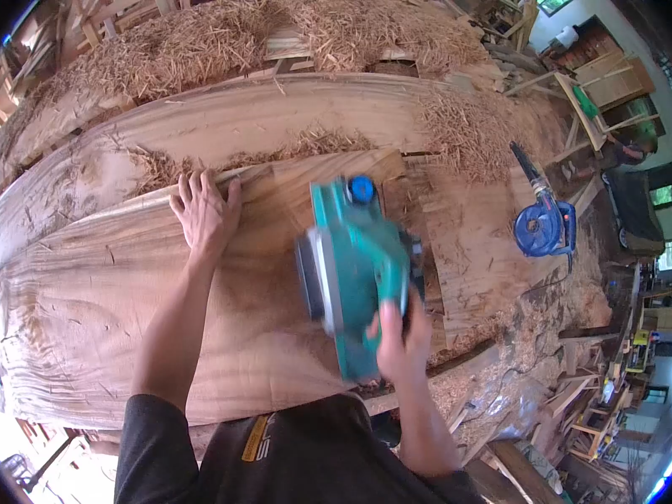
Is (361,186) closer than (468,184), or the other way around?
(361,186)

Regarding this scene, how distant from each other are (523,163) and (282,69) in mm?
903

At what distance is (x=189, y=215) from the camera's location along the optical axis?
35.9 cm

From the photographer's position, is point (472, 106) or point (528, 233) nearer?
point (528, 233)

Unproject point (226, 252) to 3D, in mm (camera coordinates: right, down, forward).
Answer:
(-177, 0, 392)

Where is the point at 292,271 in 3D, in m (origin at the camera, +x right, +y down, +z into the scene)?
(-0.072, 0.032, 0.419)

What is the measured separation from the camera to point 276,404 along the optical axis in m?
0.381

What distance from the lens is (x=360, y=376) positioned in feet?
1.319

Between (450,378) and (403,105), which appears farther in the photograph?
(450,378)

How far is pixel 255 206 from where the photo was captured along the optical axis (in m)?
0.413

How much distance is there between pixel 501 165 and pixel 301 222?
2.101 ft

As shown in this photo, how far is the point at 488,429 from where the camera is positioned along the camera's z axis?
5.118ft

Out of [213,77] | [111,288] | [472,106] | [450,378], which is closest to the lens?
[111,288]

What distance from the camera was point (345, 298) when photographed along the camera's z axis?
361mm

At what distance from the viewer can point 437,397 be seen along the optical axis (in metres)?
1.415

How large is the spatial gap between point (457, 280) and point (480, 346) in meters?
1.398

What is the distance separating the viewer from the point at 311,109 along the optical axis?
0.503 metres

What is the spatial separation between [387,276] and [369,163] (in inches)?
11.17

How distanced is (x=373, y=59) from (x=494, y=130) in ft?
1.494

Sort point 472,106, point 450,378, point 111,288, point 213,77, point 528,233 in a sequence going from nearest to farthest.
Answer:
point 111,288
point 213,77
point 528,233
point 472,106
point 450,378

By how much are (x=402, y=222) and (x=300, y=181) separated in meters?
0.198

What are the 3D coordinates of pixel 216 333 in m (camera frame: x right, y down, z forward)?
(-0.194, 0.132, 0.372)

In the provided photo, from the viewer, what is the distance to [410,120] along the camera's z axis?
57.0 centimetres
